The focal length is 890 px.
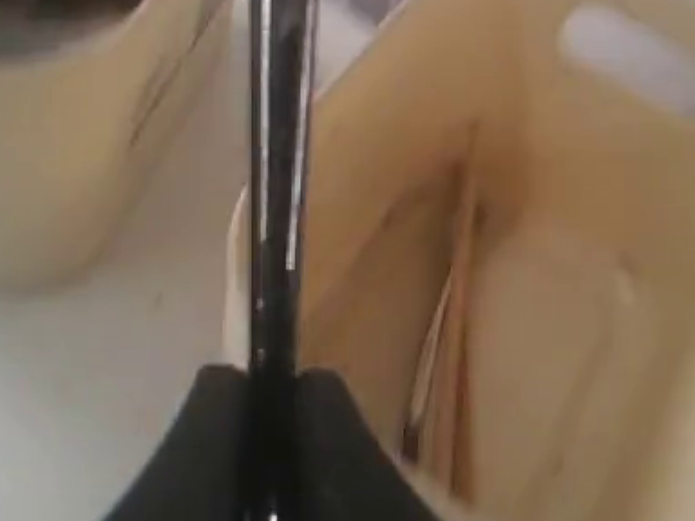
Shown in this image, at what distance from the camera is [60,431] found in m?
0.387

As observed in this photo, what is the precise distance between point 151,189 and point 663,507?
11.23 inches

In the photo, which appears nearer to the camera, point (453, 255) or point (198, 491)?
point (198, 491)

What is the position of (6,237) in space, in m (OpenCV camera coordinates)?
(-0.148, -0.010, 0.379)

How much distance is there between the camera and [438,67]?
0.424m

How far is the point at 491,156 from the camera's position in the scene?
48.4 cm

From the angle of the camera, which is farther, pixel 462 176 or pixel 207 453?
pixel 462 176

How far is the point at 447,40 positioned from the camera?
1.359 feet

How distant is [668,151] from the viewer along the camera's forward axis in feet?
1.418

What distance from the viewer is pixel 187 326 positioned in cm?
42.8

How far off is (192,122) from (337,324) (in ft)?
0.497

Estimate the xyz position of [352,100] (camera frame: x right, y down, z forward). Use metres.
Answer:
(0.002, -0.068, 0.376)

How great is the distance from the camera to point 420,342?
0.444 metres

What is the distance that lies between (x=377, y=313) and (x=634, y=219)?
0.140 m

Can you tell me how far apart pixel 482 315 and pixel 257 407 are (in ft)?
1.165

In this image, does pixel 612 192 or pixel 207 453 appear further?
pixel 612 192

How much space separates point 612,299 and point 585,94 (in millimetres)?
110

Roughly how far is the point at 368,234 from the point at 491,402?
0.347 feet

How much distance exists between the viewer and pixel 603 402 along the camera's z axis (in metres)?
0.439

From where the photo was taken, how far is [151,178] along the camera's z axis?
47.1 cm

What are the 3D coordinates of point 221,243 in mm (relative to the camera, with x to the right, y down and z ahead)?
(-65, -9, 459)
